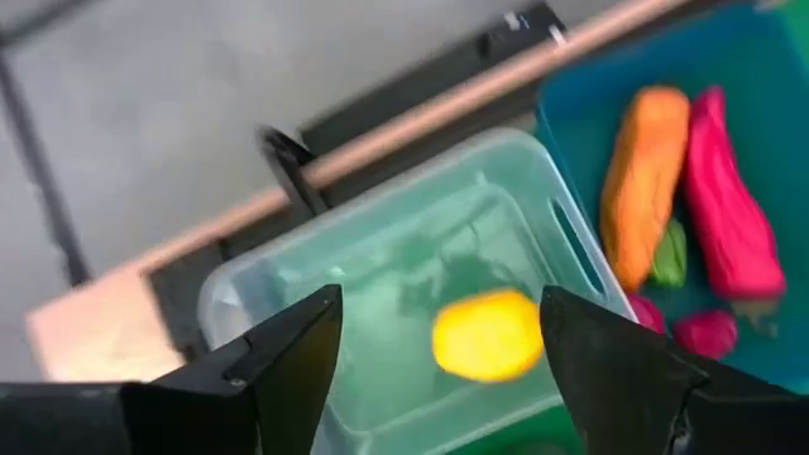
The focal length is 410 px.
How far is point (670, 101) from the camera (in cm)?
24.0
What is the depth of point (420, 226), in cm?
30.0
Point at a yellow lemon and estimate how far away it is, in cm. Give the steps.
Location: (487, 335)
Edges: (481, 295), (492, 382)
Size in the image = √((492 - 481)² + (382 - 295)²) = 88 px
Physical size ≈ 5.3 cm
Depth = focal length · physical size / size in the image = 410 · 5.3 / 88 = 24.7 cm
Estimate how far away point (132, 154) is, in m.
1.18
